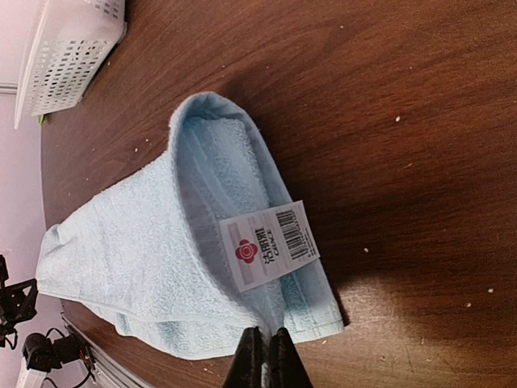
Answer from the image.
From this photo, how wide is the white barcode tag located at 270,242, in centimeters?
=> approx. 2.9 centimeters
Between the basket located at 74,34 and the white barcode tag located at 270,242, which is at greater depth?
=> the basket
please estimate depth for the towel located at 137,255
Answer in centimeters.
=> approx. 21.8 centimeters
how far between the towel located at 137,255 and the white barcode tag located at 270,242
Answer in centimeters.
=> approx. 15.6 centimeters
